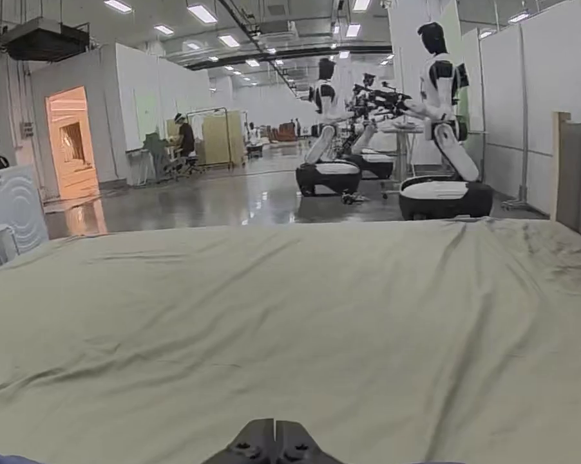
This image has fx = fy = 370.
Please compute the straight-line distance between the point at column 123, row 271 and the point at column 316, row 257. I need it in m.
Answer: ~0.491 meters
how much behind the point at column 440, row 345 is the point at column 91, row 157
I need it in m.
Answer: ~6.863 meters
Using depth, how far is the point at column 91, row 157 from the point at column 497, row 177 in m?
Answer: ~7.710 meters
